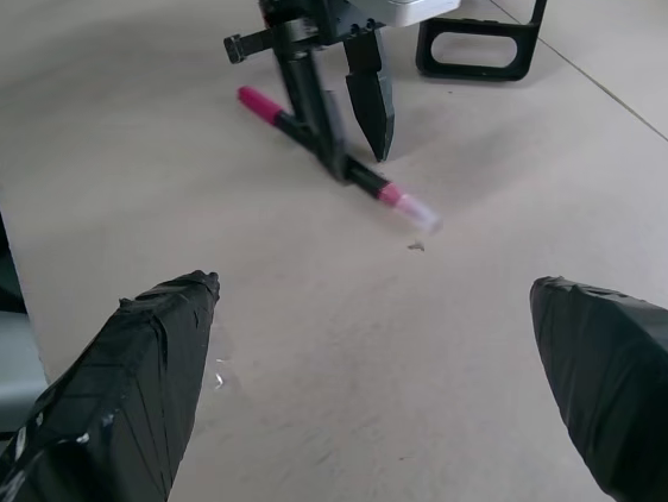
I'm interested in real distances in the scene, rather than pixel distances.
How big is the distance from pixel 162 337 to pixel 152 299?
0.039ft

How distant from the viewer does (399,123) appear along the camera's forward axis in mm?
289

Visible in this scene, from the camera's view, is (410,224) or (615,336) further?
(410,224)

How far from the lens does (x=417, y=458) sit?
0.178m

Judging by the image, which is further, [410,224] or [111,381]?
[410,224]

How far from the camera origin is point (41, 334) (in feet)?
0.644

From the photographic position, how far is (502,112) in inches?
12.02

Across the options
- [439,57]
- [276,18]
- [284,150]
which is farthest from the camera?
[439,57]

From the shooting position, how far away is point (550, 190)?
0.267 meters

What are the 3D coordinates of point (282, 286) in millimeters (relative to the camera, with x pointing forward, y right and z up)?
(217, -24, -16)

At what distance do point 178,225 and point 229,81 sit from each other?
0.378ft

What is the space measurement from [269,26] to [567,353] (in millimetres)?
210

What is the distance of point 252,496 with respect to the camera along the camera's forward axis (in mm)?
165

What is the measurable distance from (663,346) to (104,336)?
0.080 meters

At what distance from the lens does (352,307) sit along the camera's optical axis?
213 millimetres

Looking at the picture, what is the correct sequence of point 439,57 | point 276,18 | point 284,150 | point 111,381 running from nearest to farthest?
point 111,381, point 276,18, point 284,150, point 439,57

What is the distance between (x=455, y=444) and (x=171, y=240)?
0.157 meters

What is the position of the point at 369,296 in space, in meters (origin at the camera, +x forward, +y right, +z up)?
(0.217, 0.016, -0.021)

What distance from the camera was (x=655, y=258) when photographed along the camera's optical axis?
24.4 cm

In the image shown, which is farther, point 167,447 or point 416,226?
point 416,226

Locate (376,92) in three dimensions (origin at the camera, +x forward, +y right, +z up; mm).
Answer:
(251, 23, 85)

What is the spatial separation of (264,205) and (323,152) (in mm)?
43

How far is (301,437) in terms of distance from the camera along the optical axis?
0.179 metres
